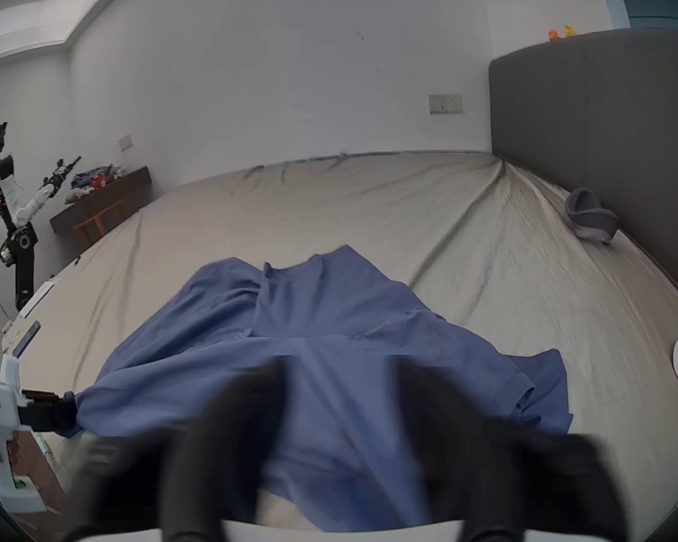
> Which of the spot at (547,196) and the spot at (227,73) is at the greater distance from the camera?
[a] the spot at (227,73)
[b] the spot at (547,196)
a
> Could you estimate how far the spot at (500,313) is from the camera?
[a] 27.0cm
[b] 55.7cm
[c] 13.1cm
a
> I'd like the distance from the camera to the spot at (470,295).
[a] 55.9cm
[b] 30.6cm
b
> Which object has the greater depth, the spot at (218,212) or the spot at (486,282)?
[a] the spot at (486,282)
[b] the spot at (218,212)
b
